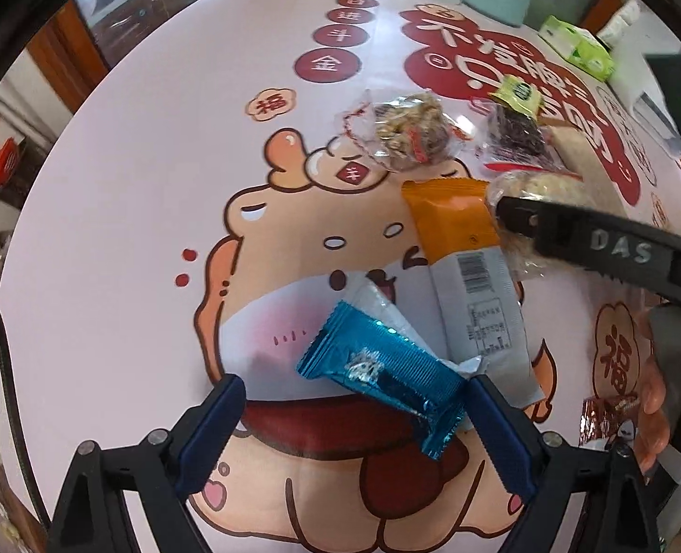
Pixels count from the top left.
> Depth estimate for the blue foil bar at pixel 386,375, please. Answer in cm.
10.3
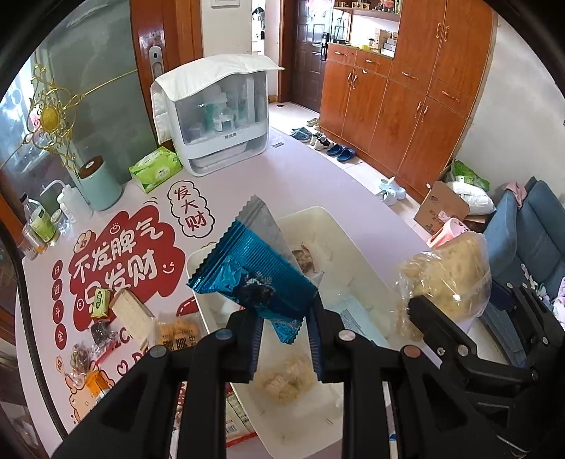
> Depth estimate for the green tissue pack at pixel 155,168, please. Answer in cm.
46.5
